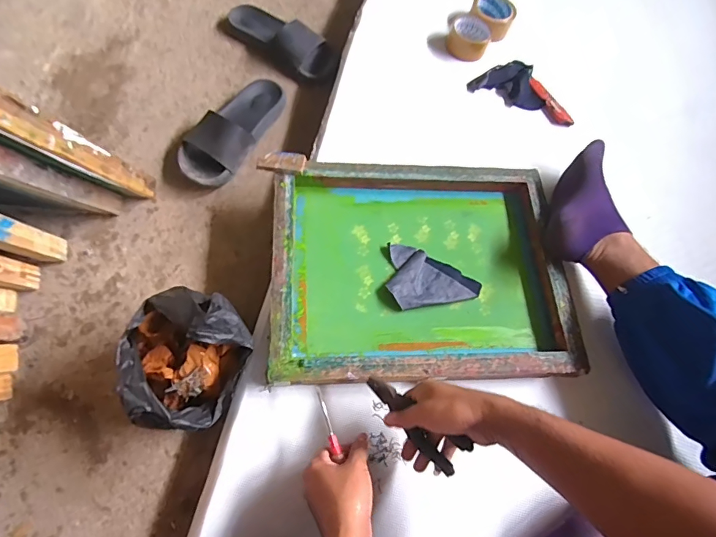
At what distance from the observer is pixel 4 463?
1.937 feet

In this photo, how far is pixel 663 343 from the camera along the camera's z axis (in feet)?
1.81

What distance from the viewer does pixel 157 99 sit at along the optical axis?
856 mm

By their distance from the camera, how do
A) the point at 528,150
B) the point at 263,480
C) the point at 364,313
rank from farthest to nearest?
the point at 528,150
the point at 364,313
the point at 263,480

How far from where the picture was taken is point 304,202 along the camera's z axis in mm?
709

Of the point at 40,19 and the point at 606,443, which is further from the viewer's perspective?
the point at 40,19

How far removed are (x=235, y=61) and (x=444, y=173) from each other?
51.2 cm

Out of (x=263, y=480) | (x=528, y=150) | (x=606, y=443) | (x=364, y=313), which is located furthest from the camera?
(x=528, y=150)

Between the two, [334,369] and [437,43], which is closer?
[334,369]

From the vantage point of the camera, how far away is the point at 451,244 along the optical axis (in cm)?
71.0

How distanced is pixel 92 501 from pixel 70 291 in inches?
12.40

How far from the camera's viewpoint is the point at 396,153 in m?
0.89

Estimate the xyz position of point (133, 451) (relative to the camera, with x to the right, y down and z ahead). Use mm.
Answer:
(-319, 261, 615)

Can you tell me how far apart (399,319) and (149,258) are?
43.3cm

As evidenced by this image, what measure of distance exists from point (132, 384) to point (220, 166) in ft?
1.38

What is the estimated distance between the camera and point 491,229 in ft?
2.39

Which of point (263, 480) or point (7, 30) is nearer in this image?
point (263, 480)

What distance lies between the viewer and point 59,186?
1.914 ft

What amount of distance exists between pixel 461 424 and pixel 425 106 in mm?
641

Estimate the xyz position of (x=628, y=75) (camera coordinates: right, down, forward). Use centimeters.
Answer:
(76.7, -54.7, 121.2)

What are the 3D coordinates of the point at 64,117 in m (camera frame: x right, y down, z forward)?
(-0.542, -0.279, 0.804)

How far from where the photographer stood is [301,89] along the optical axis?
33.89 inches

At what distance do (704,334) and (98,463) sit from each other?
81.7 cm
